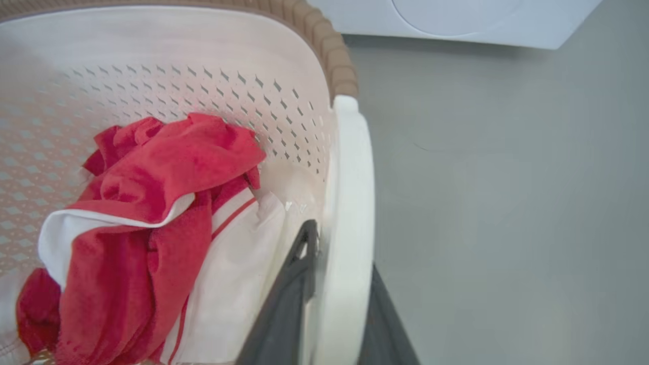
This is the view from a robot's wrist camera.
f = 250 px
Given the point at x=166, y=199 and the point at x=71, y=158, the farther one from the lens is the point at x=71, y=158.
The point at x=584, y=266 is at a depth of 21.1 cm.
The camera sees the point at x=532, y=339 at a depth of 20.2 cm.
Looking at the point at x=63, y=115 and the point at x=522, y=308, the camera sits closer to the point at x=63, y=115.
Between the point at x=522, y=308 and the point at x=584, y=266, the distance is 6.9 cm.
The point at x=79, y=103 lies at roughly 17.8 cm from the camera.
